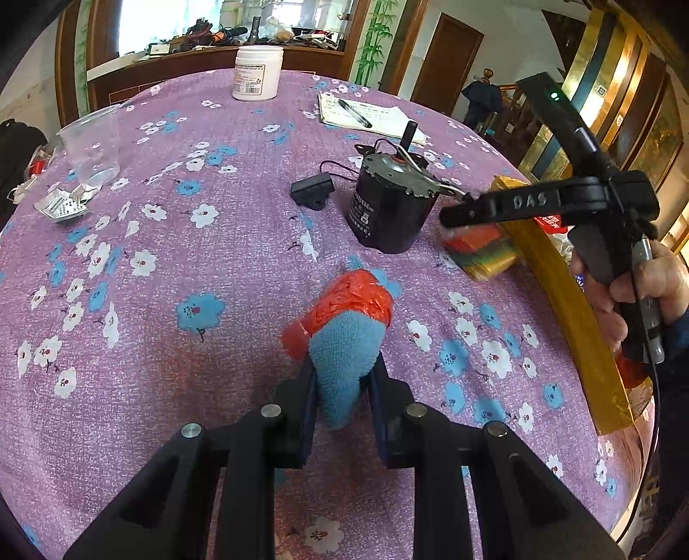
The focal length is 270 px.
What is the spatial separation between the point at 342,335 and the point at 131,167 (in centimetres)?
29.1

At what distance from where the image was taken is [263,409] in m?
0.075

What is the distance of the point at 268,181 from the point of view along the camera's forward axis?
21.3 centimetres

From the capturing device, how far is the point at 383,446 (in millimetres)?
69

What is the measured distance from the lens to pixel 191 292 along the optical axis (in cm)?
13.6

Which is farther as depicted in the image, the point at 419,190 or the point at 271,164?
the point at 271,164

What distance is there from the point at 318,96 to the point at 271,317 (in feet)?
1.511

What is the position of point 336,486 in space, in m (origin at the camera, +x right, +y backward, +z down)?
(-0.003, -0.094, 0.087)

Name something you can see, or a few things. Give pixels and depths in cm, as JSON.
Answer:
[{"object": "blue terry cloth", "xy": [345, 362], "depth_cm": 10.0}, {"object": "metal motor", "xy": [390, 203], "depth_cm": 15.8}, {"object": "flowered tablecloth", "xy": [172, 241], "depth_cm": 15.2}]

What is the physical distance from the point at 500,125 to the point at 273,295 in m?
3.864

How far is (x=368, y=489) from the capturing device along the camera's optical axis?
0.313 feet

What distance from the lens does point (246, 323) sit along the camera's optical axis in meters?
0.134

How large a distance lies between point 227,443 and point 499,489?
2.98 inches

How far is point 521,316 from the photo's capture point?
18.6cm

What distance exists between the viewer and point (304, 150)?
0.851 ft

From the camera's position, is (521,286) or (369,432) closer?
(369,432)

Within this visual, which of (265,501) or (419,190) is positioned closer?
(265,501)

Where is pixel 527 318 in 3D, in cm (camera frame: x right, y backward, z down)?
(15.7, -18.6, 2.4)
